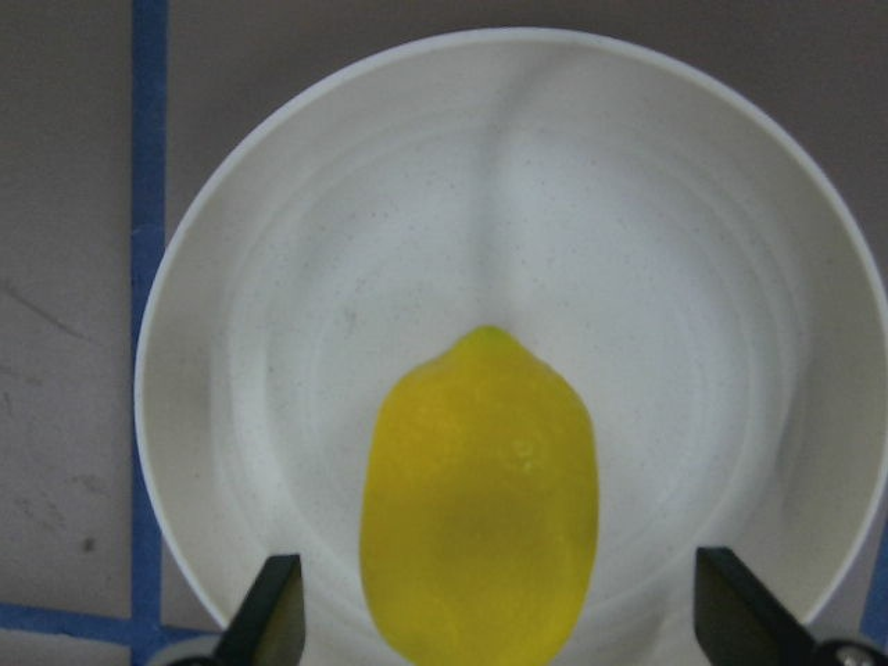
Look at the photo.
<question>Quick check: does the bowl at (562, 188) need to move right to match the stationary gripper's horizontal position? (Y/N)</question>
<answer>N</answer>
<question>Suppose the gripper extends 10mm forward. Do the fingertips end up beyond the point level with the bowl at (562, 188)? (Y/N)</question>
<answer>N</answer>
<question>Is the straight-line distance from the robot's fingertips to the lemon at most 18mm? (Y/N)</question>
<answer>N</answer>
